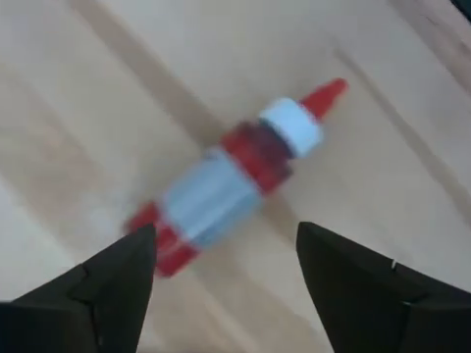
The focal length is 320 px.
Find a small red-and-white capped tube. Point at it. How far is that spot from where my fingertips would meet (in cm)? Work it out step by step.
Where the fingertips would meet: at (231, 234), depth ~ 11.0 cm
Small red-and-white capped tube: at (230, 181), depth ~ 13.6 cm
Forward = object depth - fingertip depth = 13.6 - 11.0 = 2.6 cm
Right of the fingertips ~ 0.2 cm
Down from the fingertips ~ -1.8 cm
Total distance = sqrt(forward**2 + right**2 + down**2) = sqrt(2.6**2 + 0.2**2 + (-1.8)**2) = 3.2 cm
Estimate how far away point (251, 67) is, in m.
0.17
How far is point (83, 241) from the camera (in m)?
0.17
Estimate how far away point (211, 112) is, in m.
0.17
